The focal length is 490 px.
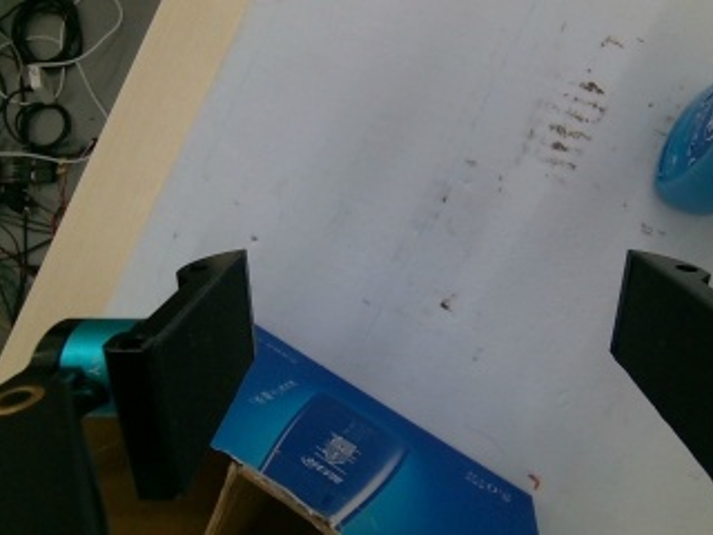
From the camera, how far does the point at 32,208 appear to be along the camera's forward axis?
4.234ft

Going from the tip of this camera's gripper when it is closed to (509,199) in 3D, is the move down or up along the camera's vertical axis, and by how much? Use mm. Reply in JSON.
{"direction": "up", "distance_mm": 55}

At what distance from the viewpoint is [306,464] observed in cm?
22.9

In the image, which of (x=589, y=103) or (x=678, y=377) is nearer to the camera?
(x=678, y=377)

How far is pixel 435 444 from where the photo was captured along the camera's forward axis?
0.33 meters

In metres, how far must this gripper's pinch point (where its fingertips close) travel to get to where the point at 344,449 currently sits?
0.17

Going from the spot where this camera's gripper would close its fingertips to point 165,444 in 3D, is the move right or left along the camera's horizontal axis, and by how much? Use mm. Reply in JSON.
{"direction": "left", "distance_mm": 47}

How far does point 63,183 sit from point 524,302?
129.0 centimetres

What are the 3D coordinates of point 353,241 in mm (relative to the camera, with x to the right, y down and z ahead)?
(-2, -19, 363)

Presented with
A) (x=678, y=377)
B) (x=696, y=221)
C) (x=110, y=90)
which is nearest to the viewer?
(x=678, y=377)

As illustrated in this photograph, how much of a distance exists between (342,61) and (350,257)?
0.15 meters

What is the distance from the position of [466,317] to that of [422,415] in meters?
0.08

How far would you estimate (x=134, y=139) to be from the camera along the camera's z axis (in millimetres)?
435

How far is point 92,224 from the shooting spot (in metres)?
0.45

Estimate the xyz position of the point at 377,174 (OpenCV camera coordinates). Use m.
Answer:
(0.016, -0.068, 0.358)

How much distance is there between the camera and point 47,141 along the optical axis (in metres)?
1.28

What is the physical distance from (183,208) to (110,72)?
107.3cm

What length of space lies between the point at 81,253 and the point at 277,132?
0.21 m

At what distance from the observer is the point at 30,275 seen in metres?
1.29

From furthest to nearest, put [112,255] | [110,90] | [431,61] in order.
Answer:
[110,90], [112,255], [431,61]

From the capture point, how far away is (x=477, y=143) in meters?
0.34

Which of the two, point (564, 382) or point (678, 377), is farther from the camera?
point (564, 382)

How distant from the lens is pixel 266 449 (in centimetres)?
22.5

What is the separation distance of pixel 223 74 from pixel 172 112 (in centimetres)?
6.4

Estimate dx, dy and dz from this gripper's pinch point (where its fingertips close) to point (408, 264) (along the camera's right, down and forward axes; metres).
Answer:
(0.021, -0.010, 0.239)

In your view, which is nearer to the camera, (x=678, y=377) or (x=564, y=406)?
(x=678, y=377)

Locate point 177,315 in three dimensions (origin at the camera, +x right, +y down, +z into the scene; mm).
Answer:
(-28, 8, 79)
